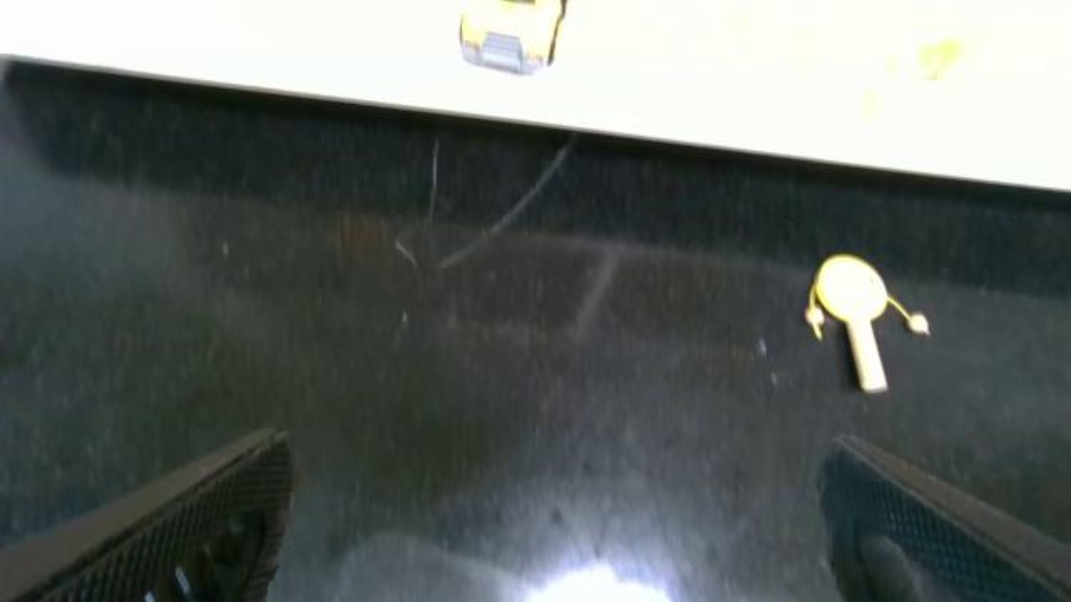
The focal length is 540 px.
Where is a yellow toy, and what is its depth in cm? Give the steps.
Pixel: (507, 44)
Edges: (461, 36), (554, 36)
Span in pixels = 554 − 461 = 93 px
Physical span ≈ 5.7 cm
Depth = focal length × physical span ÷ span in pixels = 540 × 5.7 ÷ 93 = 33.1 cm
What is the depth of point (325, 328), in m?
0.381
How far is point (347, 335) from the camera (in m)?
0.381
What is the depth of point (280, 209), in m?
0.414
